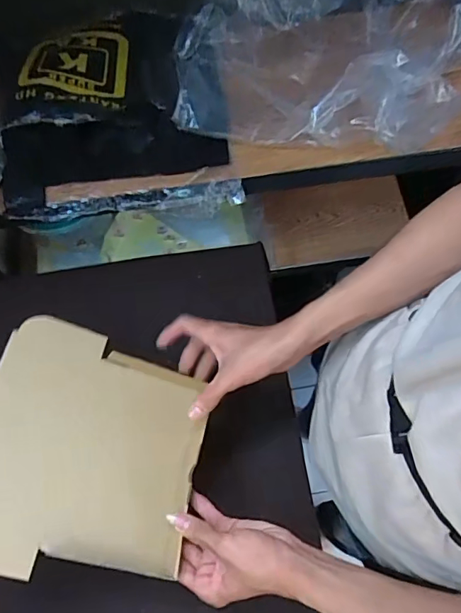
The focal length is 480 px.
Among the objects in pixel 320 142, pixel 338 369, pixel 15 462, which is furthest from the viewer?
pixel 320 142

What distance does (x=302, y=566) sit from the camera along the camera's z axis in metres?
0.439

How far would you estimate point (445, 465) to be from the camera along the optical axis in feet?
1.251

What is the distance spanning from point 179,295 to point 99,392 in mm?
274

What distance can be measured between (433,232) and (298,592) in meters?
0.361

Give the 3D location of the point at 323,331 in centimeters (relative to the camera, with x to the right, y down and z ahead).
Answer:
(9.5, 2.6, 50.3)

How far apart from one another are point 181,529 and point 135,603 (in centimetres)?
26.1

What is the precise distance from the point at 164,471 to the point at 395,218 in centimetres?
86.4

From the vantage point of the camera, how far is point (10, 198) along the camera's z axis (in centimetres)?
73.0

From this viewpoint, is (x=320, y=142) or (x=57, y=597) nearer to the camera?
(x=57, y=597)

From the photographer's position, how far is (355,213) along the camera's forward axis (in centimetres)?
114.3

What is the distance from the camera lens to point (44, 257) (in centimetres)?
109.1

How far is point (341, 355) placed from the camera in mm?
571

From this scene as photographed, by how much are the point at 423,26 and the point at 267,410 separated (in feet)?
2.179

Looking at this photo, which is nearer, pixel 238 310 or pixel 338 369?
pixel 338 369

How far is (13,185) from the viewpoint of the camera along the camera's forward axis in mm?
727

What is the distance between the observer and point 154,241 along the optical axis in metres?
1.107

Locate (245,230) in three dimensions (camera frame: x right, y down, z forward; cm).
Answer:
(3.1, -17.6, 112.9)

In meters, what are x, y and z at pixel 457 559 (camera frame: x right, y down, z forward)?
(0.199, 0.225, 0.431)

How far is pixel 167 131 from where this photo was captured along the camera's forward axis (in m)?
0.757

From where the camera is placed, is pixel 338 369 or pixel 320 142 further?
pixel 320 142

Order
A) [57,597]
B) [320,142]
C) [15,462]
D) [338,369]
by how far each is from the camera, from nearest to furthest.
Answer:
[15,462]
[338,369]
[57,597]
[320,142]

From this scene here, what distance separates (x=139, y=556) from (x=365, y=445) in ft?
0.805
